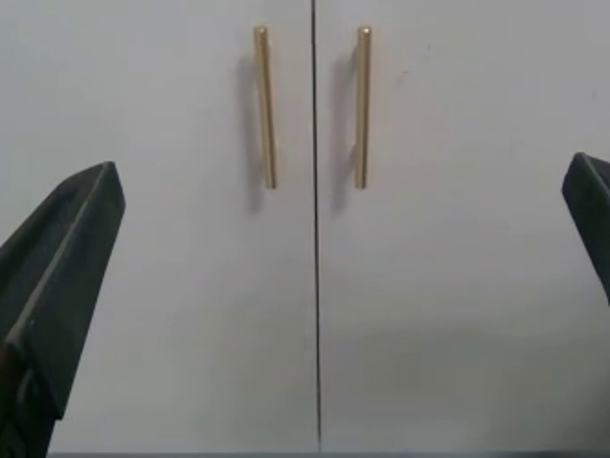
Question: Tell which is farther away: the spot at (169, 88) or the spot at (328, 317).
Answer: The spot at (328, 317).

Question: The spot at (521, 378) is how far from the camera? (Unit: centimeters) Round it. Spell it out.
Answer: Seventy-seven centimetres.

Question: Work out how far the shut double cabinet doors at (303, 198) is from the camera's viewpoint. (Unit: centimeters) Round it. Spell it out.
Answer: Sixty centimetres.

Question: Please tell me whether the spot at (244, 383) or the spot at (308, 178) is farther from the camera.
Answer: The spot at (244, 383).

